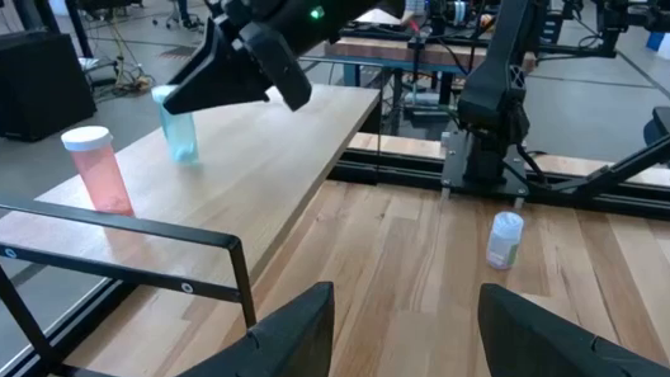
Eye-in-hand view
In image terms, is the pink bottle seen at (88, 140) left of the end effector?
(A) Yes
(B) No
A
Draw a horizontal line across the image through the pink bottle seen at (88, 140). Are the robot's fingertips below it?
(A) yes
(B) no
A
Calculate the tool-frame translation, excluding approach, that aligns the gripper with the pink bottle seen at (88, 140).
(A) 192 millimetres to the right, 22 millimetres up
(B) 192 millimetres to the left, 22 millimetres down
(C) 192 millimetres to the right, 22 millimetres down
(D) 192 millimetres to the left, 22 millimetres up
D
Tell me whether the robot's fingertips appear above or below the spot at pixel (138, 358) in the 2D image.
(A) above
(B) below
A
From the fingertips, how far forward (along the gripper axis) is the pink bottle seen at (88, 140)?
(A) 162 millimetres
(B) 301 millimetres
A
